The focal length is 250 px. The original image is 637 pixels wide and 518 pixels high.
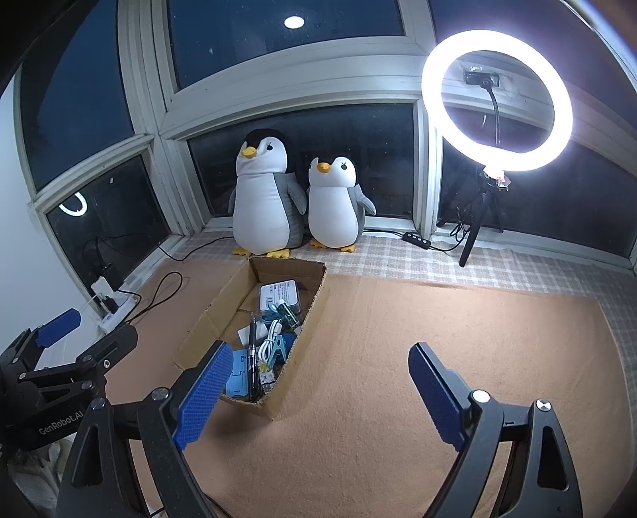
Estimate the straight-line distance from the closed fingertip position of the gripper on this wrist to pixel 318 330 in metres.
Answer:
0.275

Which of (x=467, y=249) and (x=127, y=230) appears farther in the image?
(x=127, y=230)

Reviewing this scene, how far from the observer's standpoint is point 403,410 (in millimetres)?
274

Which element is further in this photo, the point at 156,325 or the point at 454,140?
the point at 156,325

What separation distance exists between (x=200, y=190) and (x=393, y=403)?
0.785 m

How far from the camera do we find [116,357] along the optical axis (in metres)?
0.108

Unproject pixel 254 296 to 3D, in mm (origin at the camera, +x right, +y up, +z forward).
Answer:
(-128, -38, 471)

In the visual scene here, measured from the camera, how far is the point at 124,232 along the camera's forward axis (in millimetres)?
553

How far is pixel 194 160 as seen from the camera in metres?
0.645

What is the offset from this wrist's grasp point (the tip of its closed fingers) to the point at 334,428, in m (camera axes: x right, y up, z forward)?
(0.017, -0.156, 0.143)

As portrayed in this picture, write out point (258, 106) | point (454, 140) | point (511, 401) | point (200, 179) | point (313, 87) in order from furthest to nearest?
1. point (200, 179)
2. point (258, 106)
3. point (313, 87)
4. point (454, 140)
5. point (511, 401)

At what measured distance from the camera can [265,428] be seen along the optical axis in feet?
0.921

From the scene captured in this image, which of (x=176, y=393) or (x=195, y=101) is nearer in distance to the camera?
(x=176, y=393)

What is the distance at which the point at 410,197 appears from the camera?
555 mm

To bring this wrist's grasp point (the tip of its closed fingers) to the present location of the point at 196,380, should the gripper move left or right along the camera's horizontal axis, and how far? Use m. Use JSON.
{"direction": "left", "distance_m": 0.048}

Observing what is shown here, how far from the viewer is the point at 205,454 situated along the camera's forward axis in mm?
248

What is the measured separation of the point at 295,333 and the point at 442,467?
293 mm

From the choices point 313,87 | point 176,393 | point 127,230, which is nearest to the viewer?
point 176,393

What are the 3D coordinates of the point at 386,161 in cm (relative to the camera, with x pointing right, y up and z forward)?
(15.4, 26.7, 51.3)

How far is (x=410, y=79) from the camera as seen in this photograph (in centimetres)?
32.1

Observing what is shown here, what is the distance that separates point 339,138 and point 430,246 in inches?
12.75

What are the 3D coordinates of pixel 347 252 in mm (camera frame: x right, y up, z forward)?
(62, 56, 554)

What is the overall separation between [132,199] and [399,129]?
0.754 m

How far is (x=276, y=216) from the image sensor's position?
531mm

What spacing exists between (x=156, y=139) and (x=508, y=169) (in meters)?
0.883

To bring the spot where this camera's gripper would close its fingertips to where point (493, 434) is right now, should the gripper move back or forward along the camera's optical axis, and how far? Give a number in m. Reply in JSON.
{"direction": "back", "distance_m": 0.082}

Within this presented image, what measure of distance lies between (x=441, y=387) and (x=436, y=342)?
31.0 centimetres
